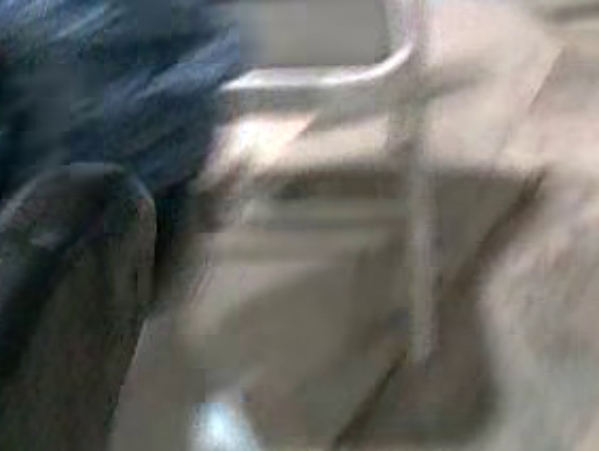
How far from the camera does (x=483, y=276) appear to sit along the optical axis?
1.13 meters

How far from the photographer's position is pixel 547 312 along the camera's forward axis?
3.541 ft

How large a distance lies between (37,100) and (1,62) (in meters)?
0.02

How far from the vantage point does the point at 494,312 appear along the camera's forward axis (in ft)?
3.56

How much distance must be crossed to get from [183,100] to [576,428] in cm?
74.9

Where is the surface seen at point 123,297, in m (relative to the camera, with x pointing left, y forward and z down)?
(0.018, 0.094, 0.007)

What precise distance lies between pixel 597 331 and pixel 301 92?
51.7 cm

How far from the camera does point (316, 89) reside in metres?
0.79

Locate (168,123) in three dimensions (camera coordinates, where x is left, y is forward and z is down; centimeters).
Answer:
(5.3, 36.0, -4.2)

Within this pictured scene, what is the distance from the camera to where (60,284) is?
0.08 m

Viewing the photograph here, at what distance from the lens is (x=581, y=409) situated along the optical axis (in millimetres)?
976

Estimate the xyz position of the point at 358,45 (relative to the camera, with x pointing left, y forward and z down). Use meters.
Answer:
(-0.059, 0.826, -0.174)

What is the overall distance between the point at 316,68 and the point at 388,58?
0.07 m

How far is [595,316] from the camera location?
42.16 inches

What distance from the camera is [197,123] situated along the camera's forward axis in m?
0.38

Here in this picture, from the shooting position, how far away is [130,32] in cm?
35.6
